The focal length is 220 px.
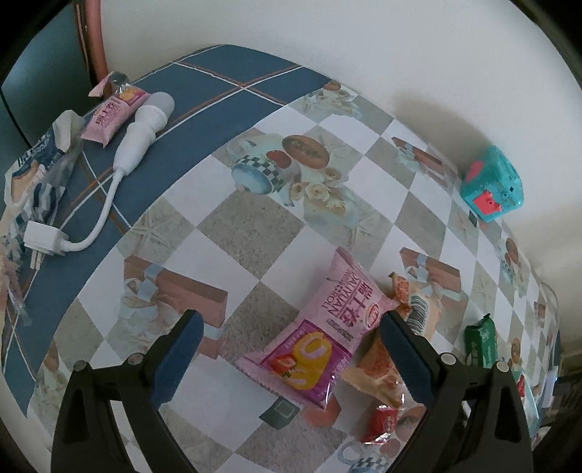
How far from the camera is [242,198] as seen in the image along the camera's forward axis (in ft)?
0.601

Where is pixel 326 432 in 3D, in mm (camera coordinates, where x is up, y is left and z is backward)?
(-140, -28, -129)

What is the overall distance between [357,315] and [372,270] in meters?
0.066

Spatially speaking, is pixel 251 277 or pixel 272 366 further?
pixel 251 277

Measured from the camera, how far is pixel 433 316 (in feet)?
0.465

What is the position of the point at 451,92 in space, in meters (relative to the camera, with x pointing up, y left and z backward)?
(0.229, -0.234, -0.197)

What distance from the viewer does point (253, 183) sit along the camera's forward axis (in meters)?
0.190

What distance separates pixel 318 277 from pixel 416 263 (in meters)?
0.104

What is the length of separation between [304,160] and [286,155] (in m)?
0.019

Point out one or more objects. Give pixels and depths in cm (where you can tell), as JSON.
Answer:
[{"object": "orange snack pack", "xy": [378, 368], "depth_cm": 12.2}, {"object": "blue-white bag", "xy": [33, 175]}, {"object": "pink Swiss-roll pack", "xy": [320, 335], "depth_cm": 12.2}]

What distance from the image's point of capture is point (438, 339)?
171 mm

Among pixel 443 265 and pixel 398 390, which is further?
pixel 443 265

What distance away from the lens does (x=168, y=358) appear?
6.7 centimetres

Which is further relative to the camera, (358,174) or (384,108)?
(384,108)

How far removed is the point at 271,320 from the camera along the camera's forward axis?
0.154 metres

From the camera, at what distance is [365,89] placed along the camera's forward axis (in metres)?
0.283

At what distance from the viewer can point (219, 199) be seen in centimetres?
17.9

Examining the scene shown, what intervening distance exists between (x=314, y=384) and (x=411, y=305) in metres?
0.088
